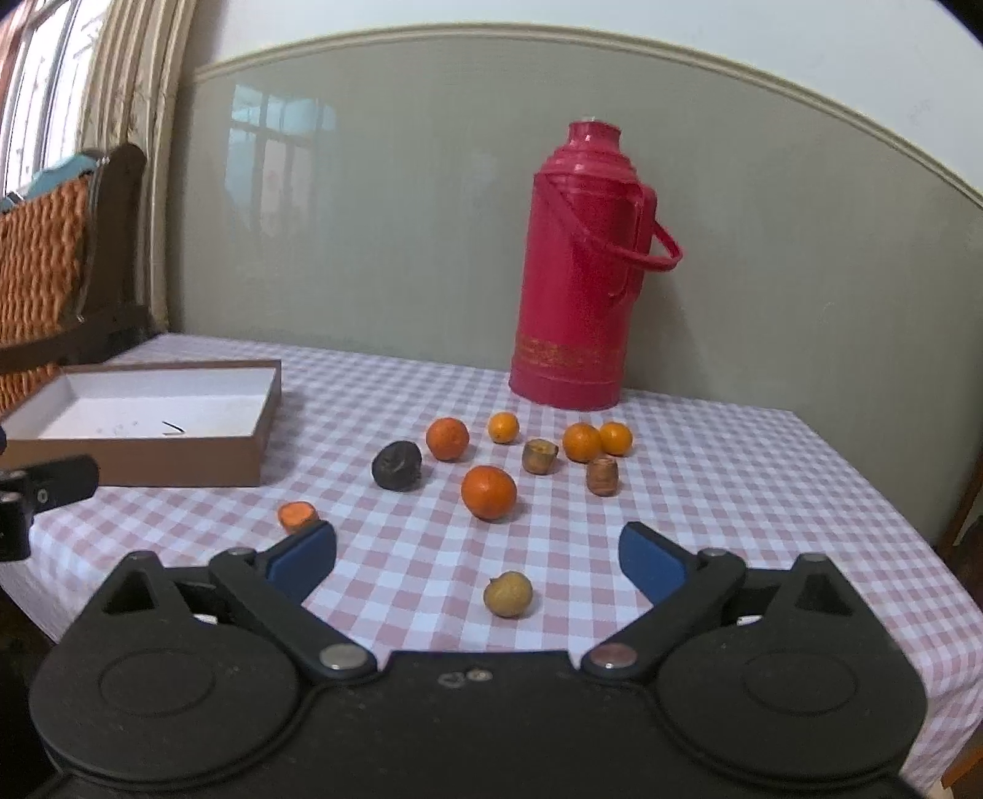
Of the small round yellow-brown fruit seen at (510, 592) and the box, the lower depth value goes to the small round yellow-brown fruit.
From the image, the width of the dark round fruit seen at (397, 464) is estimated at 41 millimeters.
